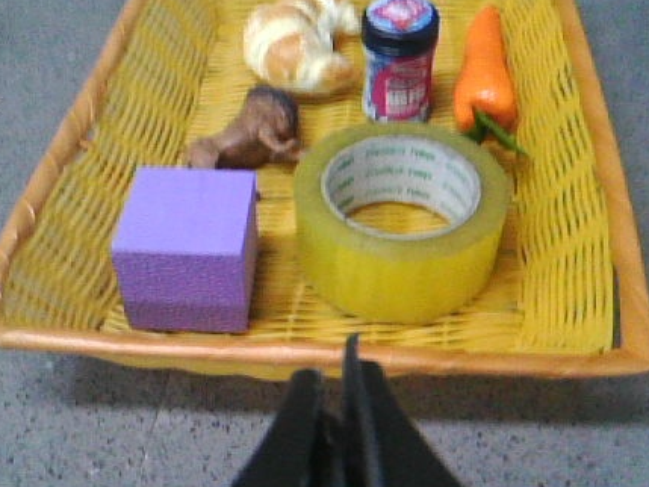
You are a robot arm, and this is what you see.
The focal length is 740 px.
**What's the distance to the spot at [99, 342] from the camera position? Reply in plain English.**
About 12.0in.

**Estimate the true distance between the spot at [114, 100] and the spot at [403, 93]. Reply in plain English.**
Just about 7.0in.

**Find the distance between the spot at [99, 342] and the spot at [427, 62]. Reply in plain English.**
About 10.5in, straight-line.

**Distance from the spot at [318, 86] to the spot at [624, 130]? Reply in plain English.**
Estimated: 8.2in.

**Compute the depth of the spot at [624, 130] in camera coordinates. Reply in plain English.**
That's 19.7in.

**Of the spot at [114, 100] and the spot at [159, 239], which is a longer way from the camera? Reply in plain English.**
Looks like the spot at [114, 100].

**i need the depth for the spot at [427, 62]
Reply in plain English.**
The camera is 18.1in from the spot at [427, 62].

